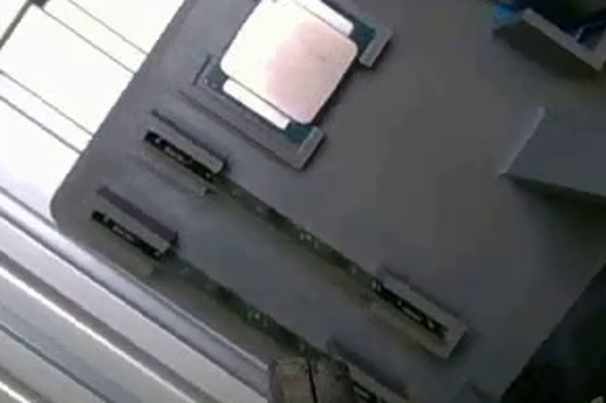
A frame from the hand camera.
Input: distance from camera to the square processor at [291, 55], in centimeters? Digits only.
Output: 31.1
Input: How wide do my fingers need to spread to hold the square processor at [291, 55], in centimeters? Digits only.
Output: 4.1
